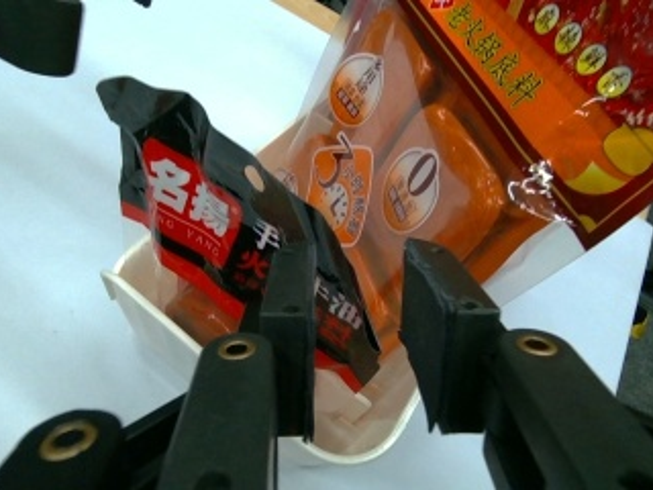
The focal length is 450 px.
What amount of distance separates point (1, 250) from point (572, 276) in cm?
39.3

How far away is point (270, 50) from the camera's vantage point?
417 millimetres

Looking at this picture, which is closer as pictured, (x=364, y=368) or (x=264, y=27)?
(x=364, y=368)

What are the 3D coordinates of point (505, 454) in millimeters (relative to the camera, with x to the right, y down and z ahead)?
(28, 33, 69)

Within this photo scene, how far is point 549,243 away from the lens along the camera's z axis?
138mm

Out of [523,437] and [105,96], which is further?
[105,96]

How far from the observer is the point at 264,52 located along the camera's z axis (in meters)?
0.41

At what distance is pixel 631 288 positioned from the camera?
0.35m

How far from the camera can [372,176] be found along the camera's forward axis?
7.99 inches

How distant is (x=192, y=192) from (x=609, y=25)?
5.16 inches

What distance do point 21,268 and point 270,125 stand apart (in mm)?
202

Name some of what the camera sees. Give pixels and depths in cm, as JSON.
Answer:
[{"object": "small black-and-red packet", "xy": [227, 256], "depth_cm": 14.4}]

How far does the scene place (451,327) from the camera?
0.248 ft

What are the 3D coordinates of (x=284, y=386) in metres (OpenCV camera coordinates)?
(-0.007, 0.024, 0.075)

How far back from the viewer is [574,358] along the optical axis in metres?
0.07

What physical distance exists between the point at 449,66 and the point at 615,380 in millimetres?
256

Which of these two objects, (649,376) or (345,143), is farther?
(649,376)

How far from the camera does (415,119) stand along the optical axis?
0.18m
